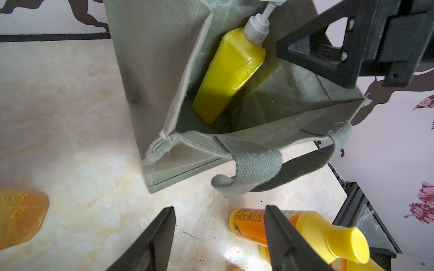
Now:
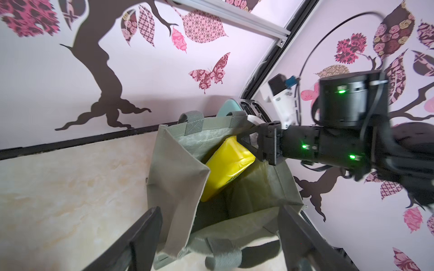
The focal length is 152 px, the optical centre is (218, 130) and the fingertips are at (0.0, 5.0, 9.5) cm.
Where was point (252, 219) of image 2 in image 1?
[279, 125]
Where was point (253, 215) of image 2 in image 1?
[279, 122]
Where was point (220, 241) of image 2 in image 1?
[238, 142]
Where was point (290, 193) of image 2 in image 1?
[338, 89]
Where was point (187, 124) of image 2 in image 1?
out of view
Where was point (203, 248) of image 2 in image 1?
[211, 146]
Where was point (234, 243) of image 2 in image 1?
[263, 145]
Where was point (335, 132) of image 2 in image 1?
out of view
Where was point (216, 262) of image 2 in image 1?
[238, 167]
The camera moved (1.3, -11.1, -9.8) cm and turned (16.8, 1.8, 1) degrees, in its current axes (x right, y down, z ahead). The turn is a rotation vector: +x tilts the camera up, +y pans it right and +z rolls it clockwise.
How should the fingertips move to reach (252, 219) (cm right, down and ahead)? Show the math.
In image 1: (279, 125)
Lens distortion: small, but non-square pixels can throw off triangulation
Depth ≈ 28.3 cm
Right of the camera ≈ 6.3 cm
Down from the camera ≈ 15.6 cm
Offset = (right, down, depth) - fingertips = (6.3, 15.6, 28.3) - (0.0, 5.0, 9.5) = (6.3, 10.6, 18.8) cm
Between the fingers? no
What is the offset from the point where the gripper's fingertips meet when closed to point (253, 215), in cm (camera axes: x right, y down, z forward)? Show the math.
In image 1: (279, 122)
Lens distortion: small, but non-square pixels can throw off triangulation
Depth ≈ 29.5 cm
Right of the camera ≈ 6.7 cm
Down from the camera ≈ 15.6 cm
Offset = (right, down, depth) - fingertips = (6.7, 15.6, 29.5) - (0.0, 5.0, 9.5) = (6.7, 10.6, 20.0) cm
Between the fingers? no
